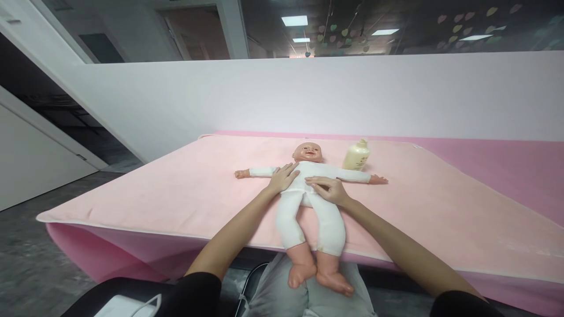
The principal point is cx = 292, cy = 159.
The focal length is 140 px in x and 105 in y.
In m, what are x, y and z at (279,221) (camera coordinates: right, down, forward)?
(-0.030, 0.185, 0.307)

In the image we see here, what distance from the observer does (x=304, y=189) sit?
37.1cm

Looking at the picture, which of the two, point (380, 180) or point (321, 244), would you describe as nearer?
point (321, 244)

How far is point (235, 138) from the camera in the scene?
0.826 meters

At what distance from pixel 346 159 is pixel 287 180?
0.246 metres

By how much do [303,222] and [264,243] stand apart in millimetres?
103

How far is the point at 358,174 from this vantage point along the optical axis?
0.463m

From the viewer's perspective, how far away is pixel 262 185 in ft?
1.536

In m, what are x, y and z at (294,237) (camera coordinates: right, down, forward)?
(0.004, 0.205, 0.272)

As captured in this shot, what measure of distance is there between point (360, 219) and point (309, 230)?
0.122 m

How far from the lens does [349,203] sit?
32.3cm

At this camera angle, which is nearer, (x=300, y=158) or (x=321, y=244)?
(x=321, y=244)

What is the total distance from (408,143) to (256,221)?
3.010 ft

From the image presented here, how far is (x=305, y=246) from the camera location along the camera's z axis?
26.1 centimetres

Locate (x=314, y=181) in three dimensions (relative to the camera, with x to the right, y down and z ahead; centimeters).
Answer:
(5.8, 7.6, 35.9)

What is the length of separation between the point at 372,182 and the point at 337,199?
0.725ft

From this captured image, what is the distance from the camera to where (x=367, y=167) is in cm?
54.5

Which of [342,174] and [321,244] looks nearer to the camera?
[321,244]

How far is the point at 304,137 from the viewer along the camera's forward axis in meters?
0.836

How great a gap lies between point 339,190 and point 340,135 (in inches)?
26.23

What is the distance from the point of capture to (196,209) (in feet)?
1.239
